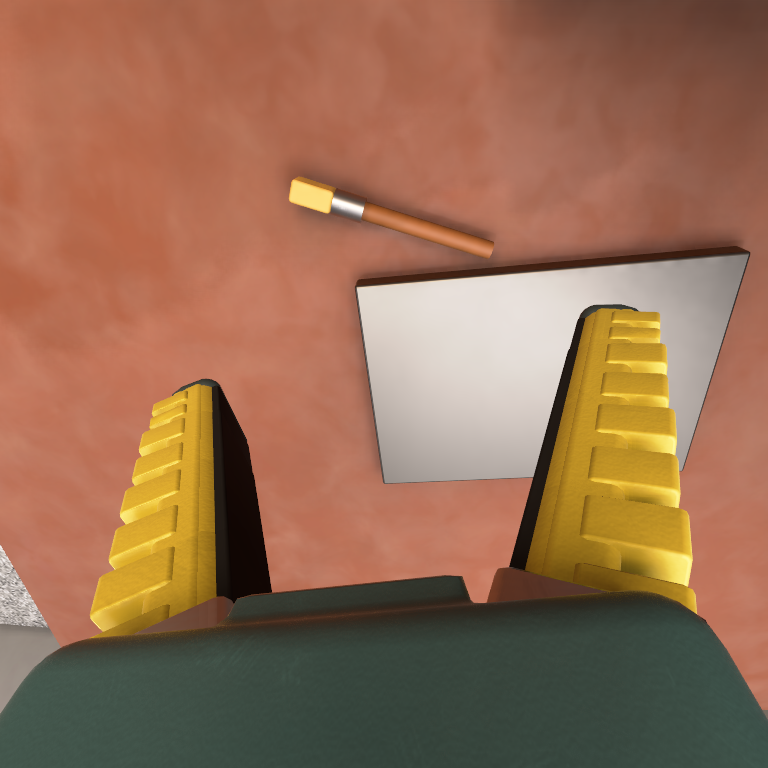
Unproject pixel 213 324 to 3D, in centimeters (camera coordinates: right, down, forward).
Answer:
(-11.4, -4.0, 29.9)

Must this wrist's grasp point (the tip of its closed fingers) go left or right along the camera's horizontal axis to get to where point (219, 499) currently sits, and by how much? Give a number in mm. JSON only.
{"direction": "left", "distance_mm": 37}

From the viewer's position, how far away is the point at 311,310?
0.290m

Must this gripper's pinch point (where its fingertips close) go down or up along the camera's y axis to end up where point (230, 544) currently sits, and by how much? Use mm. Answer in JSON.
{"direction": "down", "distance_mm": 29}

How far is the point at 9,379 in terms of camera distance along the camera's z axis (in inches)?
13.05

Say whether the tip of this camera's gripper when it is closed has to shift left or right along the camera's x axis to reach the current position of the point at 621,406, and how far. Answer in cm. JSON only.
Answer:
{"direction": "right", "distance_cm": 4.1}

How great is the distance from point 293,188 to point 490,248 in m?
0.112

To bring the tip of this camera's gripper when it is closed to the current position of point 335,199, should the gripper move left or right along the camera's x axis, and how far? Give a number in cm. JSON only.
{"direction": "left", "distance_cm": 3.0}

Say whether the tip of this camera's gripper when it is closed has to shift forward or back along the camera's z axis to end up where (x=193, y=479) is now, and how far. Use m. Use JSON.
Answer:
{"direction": "back", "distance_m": 0.044}

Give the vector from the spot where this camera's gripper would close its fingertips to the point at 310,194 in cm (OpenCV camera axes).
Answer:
(-4.3, -10.0, 9.7)

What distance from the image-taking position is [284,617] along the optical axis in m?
0.056

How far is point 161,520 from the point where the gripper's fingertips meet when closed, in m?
0.076

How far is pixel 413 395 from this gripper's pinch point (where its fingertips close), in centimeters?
16.4

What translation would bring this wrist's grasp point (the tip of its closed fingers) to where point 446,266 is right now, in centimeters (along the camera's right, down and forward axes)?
(3.4, -7.1, 13.1)

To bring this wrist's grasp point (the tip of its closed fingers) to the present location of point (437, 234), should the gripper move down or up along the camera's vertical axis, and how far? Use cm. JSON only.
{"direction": "up", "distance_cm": 8.3}

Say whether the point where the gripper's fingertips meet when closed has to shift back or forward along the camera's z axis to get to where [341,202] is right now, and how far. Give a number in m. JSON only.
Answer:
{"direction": "forward", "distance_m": 0.100}

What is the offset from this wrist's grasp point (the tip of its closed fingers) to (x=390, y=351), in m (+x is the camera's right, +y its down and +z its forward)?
(0.000, -0.021, 0.147)

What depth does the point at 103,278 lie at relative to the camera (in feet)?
0.940
